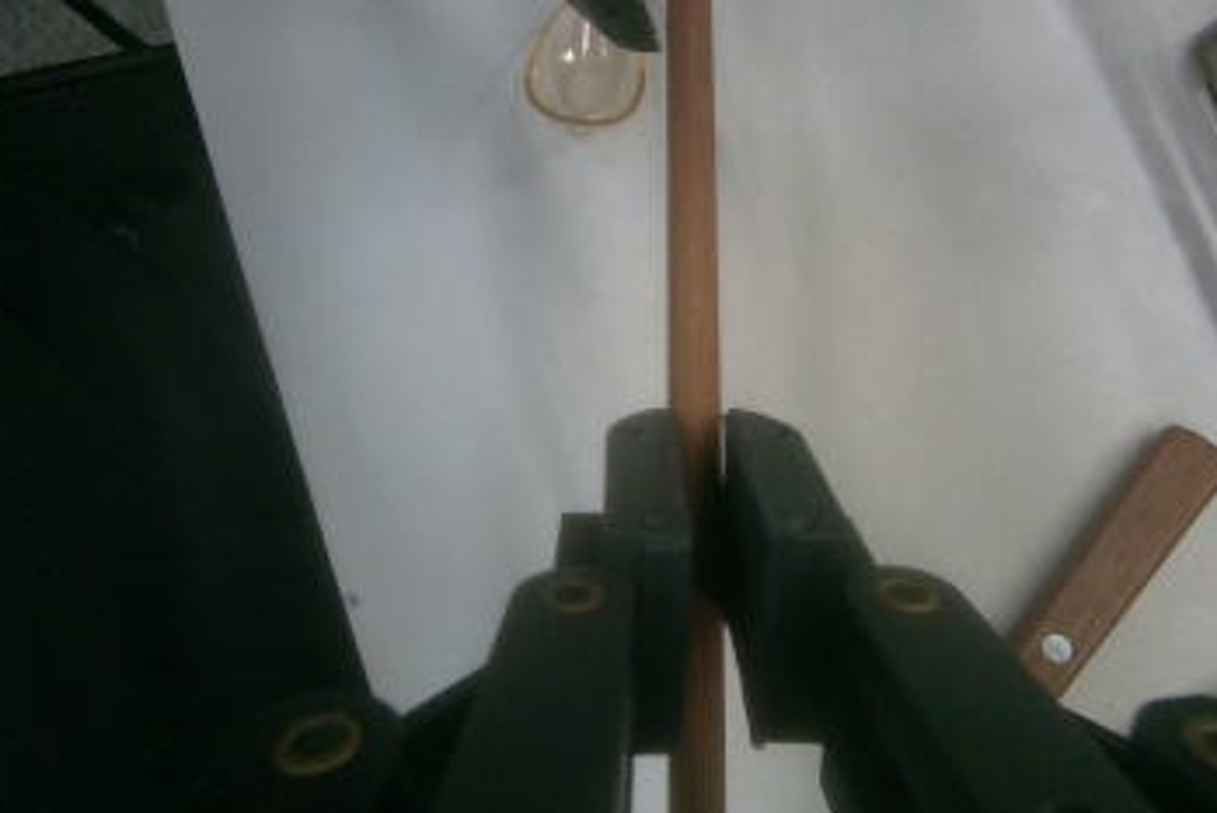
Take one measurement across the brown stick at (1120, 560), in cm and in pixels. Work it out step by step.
Actual span ≈ 1.5 cm
Edges: (1090, 537), (1148, 581)
Apparent span = sqrt((1148 - 1090)^2 + (581 - 537)^2) = 73 px
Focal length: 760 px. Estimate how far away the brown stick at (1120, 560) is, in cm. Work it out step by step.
Depth = focal length * actual span / apparent span = 760 * 1.5 / 73 = 15.6 cm
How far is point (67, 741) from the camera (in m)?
0.157
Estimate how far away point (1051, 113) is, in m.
0.190
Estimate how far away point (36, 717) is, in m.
0.156
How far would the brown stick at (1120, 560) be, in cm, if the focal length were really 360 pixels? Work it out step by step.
Depth = focal length * actual span / apparent span = 360 * 1.5 / 73 = 7.4 cm
